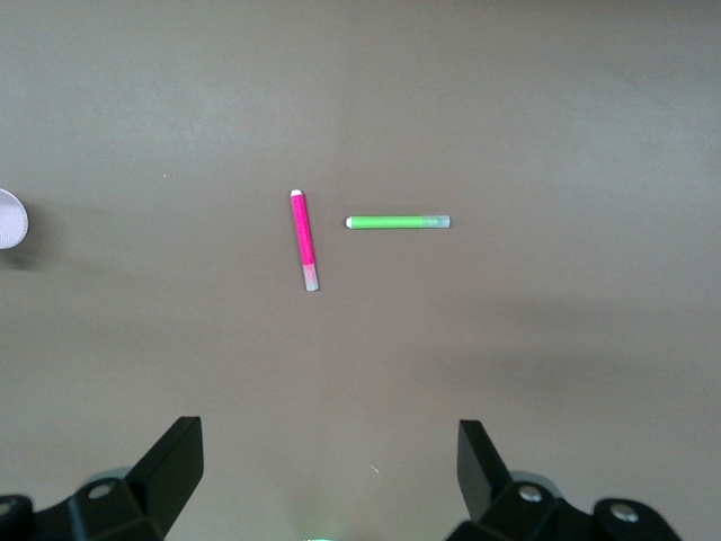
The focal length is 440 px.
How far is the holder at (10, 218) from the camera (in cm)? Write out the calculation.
Actual size ≈ 6.7 cm
Opposite edges: (14, 196), (14, 247)
Size in pixels = 247 - 196 = 51 px
Distance from the camera = focal length · actual size / size in pixels = 440 · 6.7 / 51 = 57.8 cm
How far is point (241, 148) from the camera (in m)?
0.559
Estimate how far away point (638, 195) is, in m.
0.556
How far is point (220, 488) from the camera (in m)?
0.654
